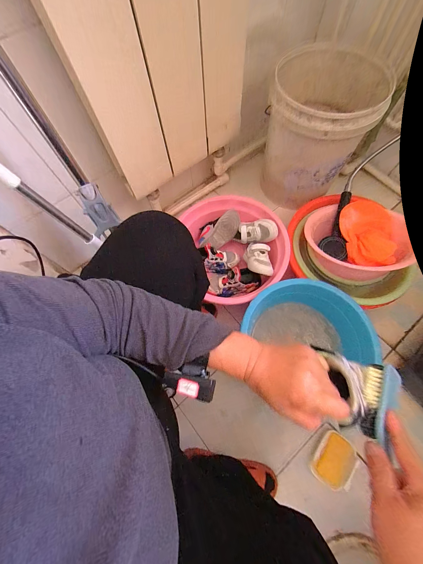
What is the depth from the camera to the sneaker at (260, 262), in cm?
72.0
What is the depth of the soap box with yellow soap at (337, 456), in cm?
59.6
